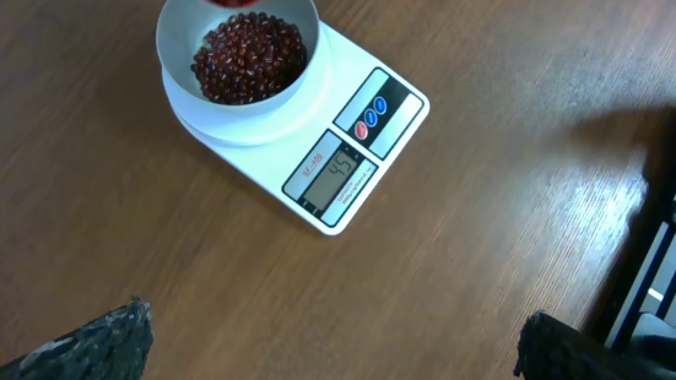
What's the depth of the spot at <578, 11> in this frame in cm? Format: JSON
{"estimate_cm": 39.8}
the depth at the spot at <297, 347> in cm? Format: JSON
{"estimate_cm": 33.0}
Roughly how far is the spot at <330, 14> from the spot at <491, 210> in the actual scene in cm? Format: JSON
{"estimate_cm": 24.4}
